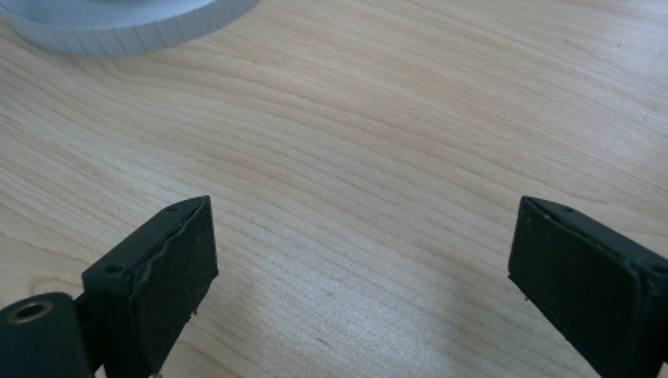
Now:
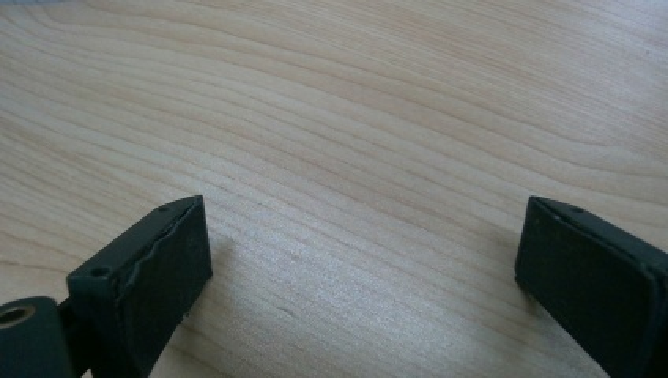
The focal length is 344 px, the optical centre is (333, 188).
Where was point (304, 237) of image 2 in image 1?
[338, 276]
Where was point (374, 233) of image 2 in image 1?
[398, 276]
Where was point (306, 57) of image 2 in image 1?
[339, 112]
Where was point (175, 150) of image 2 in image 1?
[226, 193]
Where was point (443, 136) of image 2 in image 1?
[460, 189]
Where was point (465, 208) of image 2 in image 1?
[479, 256]
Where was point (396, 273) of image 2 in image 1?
[417, 312]
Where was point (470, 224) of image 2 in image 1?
[483, 270]
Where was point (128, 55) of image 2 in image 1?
[184, 105]
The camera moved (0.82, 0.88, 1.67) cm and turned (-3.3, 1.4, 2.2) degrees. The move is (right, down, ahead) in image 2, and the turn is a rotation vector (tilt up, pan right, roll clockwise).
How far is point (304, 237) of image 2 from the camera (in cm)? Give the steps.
Match in image 1: (338, 276)
Lens distortion: small
With the camera's turn undone = (338, 276) rotated by (3.3, -1.4, -2.2) degrees = (333, 255)
Disparity in x = 333 - 304 = 29 px
Pixels from centre = 333 - 333 = 0 px
Depth = (focal length * move right - pixels from centre * move ahead) / disparity = (344 * 0.82 - 0 * 1.67) / 29 = (282.08 - 0) / 29 = 282.08 / 29 = 9.7 cm
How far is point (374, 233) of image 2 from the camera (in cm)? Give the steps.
Match in image 1: (398, 276)
Lens distortion: small
With the camera's turn undone = (398, 276) rotated by (3.3, -1.4, -2.2) degrees = (391, 253)
Disparity in y = 253 - 233 = 20 px
Pixels from centre = 253 - 188 = 65 px
Depth = (focal length * move down - pixels from centre * move ahead) / disparity = (344 * 0.88 - 65 * 1.67) / 20 = (302.72 - 108.55) / 20 = 194.17 / 20 = 9.7 cm
